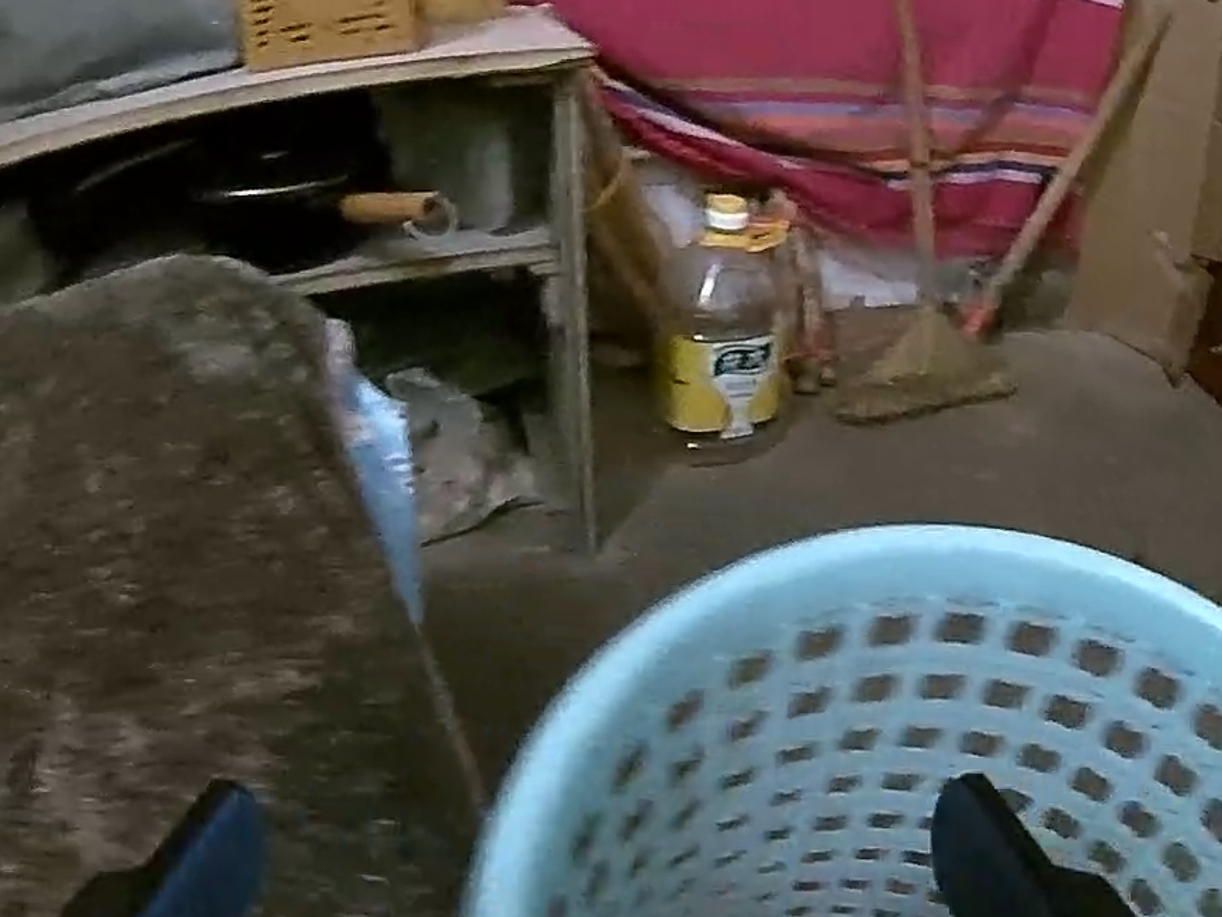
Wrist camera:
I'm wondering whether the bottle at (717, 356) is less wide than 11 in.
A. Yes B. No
A
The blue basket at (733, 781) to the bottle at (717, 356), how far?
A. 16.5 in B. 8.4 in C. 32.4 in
C
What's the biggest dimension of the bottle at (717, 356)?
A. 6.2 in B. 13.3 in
B
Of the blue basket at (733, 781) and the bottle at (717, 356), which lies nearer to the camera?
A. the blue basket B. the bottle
A
